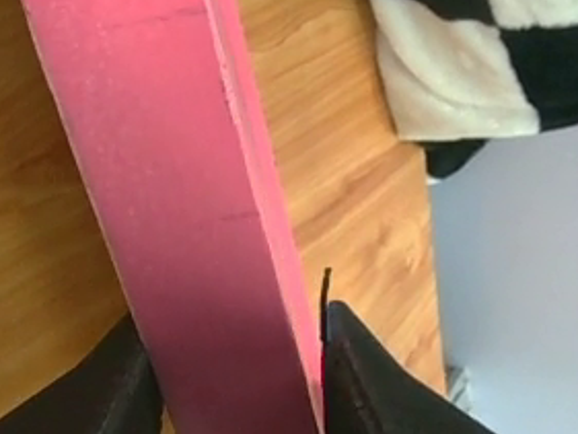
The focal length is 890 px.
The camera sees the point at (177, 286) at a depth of 0.113 m.
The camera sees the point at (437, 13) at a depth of 0.569 m.
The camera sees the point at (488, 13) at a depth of 0.541 m.
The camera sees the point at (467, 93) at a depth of 0.614 m.
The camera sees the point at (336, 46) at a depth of 0.588 m.
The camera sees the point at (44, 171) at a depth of 0.356 m.
